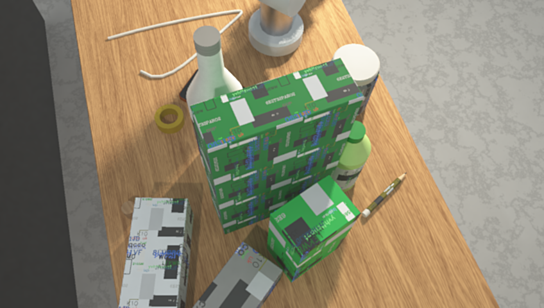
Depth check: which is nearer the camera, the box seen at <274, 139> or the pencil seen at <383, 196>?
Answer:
the box
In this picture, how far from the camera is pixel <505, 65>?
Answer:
1.916 meters
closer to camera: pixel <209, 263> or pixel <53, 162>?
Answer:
pixel <209, 263>
